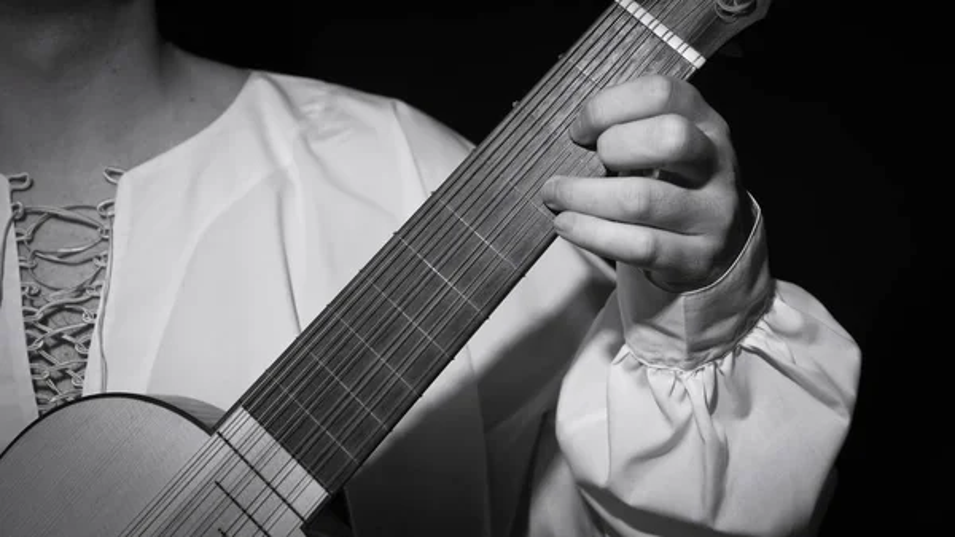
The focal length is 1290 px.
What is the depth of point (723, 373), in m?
0.628
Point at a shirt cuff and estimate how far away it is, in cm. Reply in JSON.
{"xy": [696, 309], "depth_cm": 60.5}
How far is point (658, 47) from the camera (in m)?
0.604
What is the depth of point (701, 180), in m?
0.576
